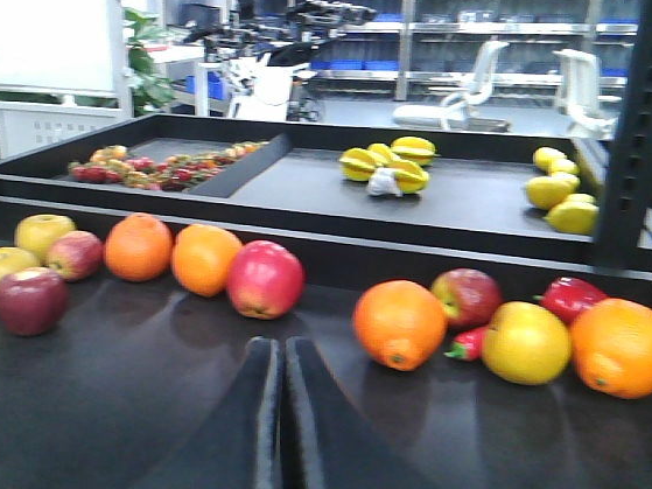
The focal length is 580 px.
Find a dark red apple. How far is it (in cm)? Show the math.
Location: (32, 300)
Endpoints: (31, 269), (31, 335)
Apparent size = 335 - 269 = 66 px
Actual size ≈ 7.6 cm
Depth = focal length × actual size / apparent size = 580 × 7.6 / 66 = 66.8 cm
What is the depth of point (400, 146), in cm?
139.5
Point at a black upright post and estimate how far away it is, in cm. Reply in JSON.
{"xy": [629, 151], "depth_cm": 66.4}
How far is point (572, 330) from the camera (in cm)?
59.2
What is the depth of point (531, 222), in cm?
104.3
